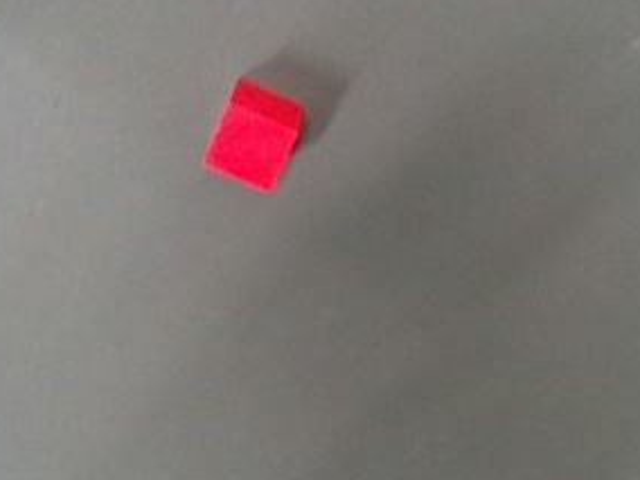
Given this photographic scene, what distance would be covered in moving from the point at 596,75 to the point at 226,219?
8.02 inches

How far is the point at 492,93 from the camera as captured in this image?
42.4 centimetres

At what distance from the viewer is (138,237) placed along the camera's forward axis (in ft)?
1.573

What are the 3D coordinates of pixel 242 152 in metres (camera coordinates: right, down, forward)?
(-0.036, -0.041, 0.412)

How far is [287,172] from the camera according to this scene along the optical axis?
1.490 ft

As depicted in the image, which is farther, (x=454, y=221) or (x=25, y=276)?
(x=25, y=276)

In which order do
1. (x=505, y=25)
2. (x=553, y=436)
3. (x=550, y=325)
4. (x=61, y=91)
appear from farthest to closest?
(x=553, y=436) > (x=550, y=325) > (x=61, y=91) > (x=505, y=25)

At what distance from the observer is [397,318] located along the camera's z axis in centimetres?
49.4

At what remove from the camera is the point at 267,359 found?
51.5 cm

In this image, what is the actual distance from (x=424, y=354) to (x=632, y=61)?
200mm

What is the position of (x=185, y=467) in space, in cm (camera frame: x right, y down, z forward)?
(-8.4, 14.5, 56.2)

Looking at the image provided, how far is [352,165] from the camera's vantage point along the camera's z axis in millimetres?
449

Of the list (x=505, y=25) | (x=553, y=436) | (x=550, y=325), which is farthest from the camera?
(x=553, y=436)

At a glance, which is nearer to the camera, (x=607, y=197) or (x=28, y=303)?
(x=607, y=197)

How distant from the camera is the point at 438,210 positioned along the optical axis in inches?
18.04

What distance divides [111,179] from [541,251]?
232 millimetres

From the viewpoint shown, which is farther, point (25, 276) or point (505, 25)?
point (25, 276)

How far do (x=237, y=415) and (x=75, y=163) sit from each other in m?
0.183

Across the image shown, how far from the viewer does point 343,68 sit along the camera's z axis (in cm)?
42.4

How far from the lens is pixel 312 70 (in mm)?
426

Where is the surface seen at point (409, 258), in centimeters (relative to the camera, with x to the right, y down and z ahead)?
(4.9, 1.0, 47.4)

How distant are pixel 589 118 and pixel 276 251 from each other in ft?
0.586

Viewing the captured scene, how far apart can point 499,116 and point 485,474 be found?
0.795 feet
